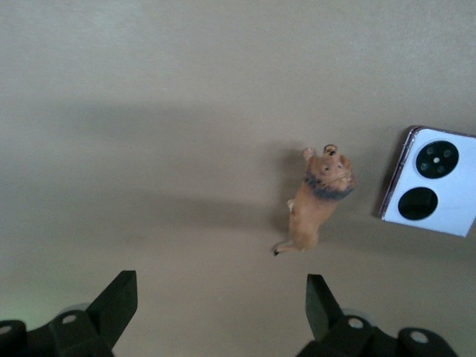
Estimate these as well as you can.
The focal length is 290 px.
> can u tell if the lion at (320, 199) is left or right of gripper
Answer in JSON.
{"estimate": "right"}
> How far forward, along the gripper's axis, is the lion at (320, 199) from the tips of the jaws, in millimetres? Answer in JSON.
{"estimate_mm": 35}
